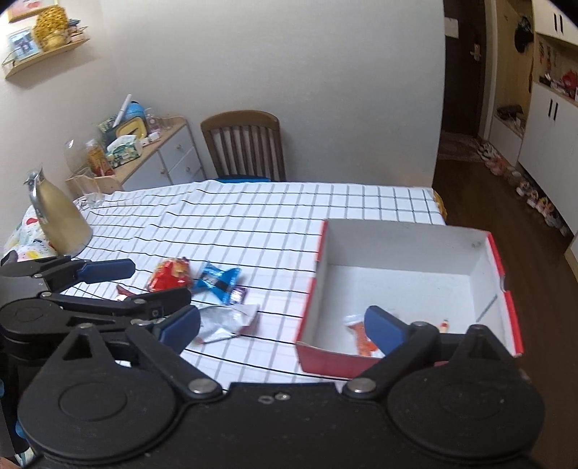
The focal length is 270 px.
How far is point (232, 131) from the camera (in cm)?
122.1
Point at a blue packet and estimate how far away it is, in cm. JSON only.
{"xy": [221, 282], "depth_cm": 43.9}
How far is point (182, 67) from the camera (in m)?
1.00
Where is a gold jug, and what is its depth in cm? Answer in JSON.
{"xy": [67, 230], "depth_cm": 57.1}
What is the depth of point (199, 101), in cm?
113.4
